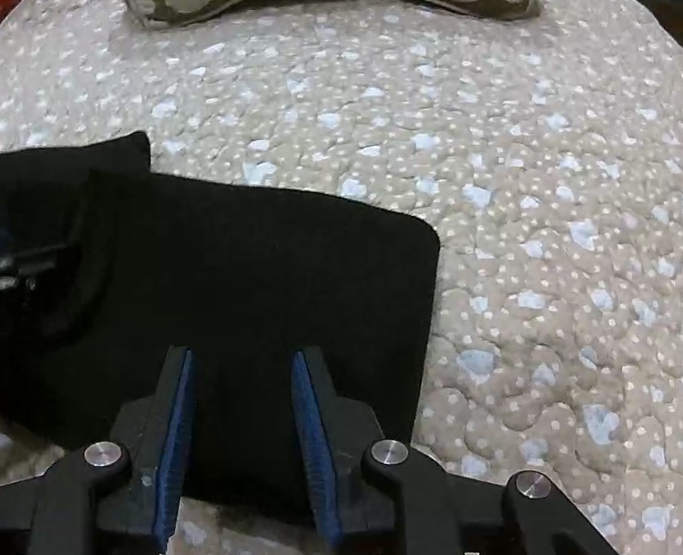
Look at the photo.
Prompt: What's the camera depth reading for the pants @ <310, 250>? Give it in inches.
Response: 6.8 inches

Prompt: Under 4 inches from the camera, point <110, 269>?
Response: Nope

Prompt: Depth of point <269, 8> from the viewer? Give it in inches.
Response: 15.4 inches

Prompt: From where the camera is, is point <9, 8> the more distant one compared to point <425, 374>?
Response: Yep

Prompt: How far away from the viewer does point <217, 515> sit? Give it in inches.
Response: 5.6 inches

